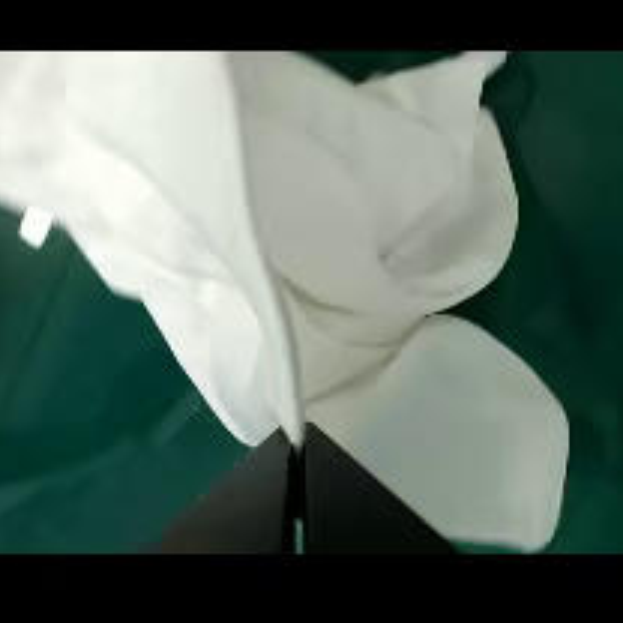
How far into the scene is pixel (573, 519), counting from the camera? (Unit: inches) 11 in
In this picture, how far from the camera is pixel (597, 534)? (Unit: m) 0.28 m
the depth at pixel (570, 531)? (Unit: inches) 11 in
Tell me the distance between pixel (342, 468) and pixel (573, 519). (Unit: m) 0.19 m
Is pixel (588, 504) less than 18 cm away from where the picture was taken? no
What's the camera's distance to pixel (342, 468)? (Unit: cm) 14 cm
